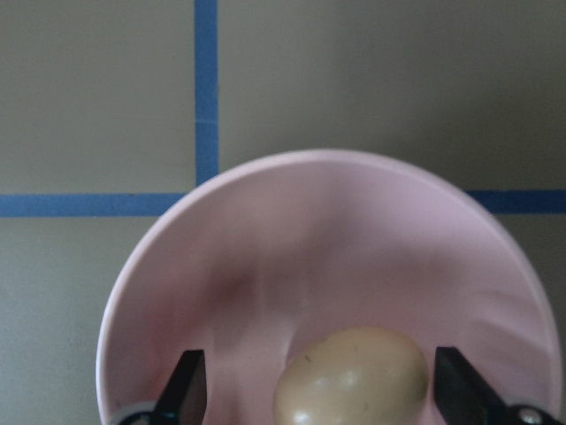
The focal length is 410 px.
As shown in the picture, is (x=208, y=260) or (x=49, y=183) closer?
(x=208, y=260)

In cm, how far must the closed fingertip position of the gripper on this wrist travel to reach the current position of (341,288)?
3.1

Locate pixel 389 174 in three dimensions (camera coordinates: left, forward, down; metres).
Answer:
(-0.034, 0.134, -0.013)

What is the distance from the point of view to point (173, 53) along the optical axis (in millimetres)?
175

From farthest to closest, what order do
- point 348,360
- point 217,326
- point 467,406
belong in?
point 217,326 > point 348,360 > point 467,406

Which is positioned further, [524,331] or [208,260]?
[208,260]

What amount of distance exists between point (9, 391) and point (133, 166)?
0.382 feet

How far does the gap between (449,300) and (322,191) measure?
0.215ft

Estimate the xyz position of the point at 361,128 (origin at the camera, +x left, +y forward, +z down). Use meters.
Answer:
(-0.032, 0.174, -0.036)

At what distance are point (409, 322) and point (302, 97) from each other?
0.10 metres

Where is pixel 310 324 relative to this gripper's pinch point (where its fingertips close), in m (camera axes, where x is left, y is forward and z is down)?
(0.002, 0.013, -0.011)

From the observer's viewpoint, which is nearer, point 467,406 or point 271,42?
point 467,406

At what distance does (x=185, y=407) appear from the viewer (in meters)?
0.12

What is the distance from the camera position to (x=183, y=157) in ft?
0.58

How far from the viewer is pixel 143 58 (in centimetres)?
17.6

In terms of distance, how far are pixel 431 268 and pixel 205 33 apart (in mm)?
134

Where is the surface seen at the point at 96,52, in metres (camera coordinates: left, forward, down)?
(0.081, 0.176, -0.070)

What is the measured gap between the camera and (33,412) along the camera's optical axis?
0.602 feet

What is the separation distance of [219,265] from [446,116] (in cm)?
11.2

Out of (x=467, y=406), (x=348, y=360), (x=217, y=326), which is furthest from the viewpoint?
(x=217, y=326)

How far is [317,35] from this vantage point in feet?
0.57

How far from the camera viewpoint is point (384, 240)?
0.528 feet

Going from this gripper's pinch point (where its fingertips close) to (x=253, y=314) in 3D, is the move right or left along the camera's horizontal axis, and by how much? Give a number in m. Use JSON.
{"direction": "left", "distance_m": 0.026}

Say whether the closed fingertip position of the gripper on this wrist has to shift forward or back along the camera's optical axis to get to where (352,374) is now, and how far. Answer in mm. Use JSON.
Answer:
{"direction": "back", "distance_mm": 22}

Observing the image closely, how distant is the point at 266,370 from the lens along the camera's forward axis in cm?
17.1

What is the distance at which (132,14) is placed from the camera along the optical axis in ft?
0.57

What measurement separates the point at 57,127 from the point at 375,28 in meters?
0.14
